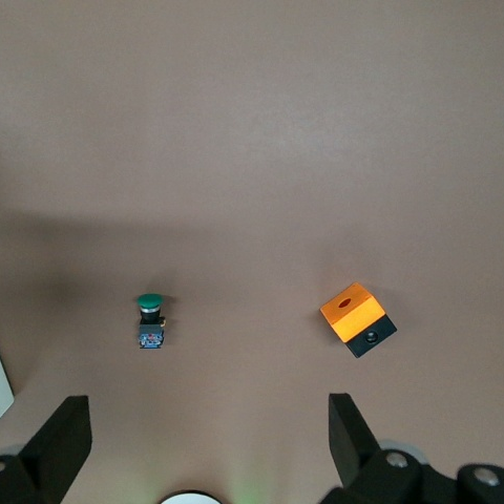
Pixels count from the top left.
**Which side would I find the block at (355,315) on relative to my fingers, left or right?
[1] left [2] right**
2

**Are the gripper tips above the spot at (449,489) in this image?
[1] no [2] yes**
2

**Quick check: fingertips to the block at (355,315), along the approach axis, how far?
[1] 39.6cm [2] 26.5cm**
1

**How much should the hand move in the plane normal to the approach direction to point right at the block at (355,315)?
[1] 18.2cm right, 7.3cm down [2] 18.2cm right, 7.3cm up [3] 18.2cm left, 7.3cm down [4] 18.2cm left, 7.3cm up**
1

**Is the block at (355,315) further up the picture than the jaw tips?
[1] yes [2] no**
1

